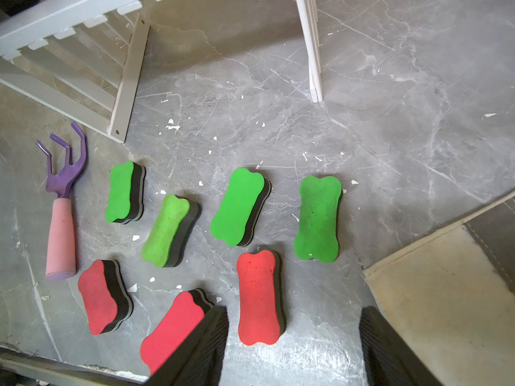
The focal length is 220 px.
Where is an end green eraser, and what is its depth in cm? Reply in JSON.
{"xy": [125, 208], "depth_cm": 25.9}
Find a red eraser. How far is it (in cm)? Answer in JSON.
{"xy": [260, 326], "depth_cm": 18.4}
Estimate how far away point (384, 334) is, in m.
0.076
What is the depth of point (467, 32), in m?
0.221
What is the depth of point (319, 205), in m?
0.195
